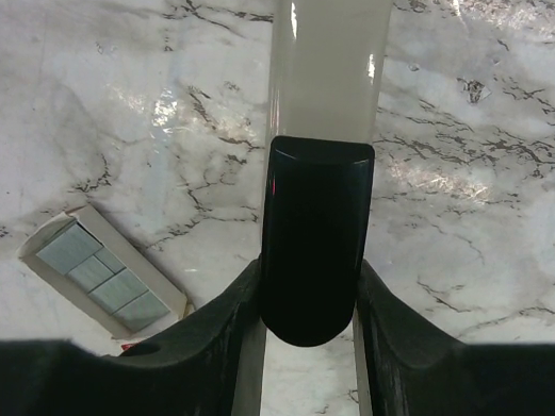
Q1. how big is the box lengthwise
A rough figure will do. Tell me briefly.
A1. That's around 6 centimeters.

Q2. Which is the far one, the box or the stapler? Tell me briefly.
A2. The farther one is the box.

